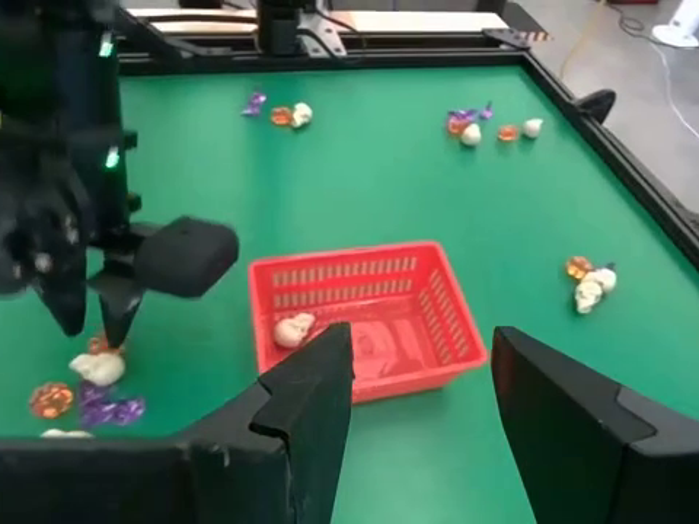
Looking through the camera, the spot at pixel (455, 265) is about 45.2 cm away.
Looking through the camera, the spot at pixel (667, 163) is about 214.9 cm away.
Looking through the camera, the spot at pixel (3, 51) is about 19.7 cm away.
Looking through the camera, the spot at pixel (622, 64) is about 277.8 cm away.
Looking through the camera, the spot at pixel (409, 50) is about 67.8 cm away.
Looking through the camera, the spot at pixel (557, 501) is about 7.3 cm away.
